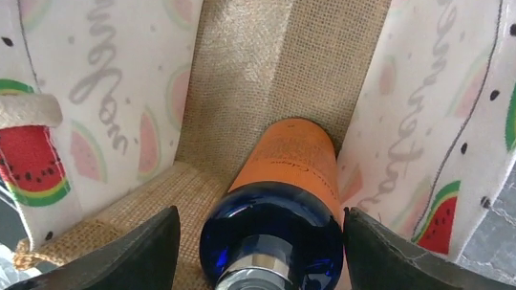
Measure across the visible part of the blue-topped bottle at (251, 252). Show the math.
True span ≈ 5.3 cm
Edge pixels: (202, 231), (333, 288)
Apparent span = sqrt((333 - 202)^2 + (288 - 231)^2) = 143 px
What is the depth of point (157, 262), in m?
0.118
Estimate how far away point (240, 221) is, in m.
0.131
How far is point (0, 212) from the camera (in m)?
0.314
